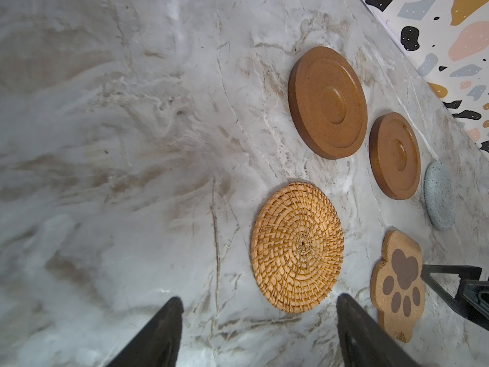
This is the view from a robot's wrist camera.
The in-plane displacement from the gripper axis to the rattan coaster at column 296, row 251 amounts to 3.3 cm to the right and 4.3 cm down.
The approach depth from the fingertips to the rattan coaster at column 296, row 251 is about 7.8 cm.
